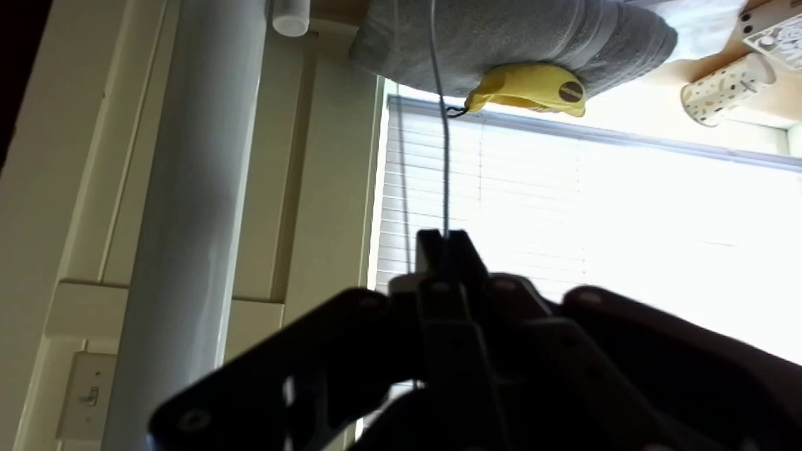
Prompt: Which half of the picture (left or right) would you mask so that the paper cup stays visible? Format: JSON
Response: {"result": "left"}

Prompt: After a horizontal flip of this frame, like a selfie preview, where would the paper cup appear: right or left? Format: JSON
Response: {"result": "left"}

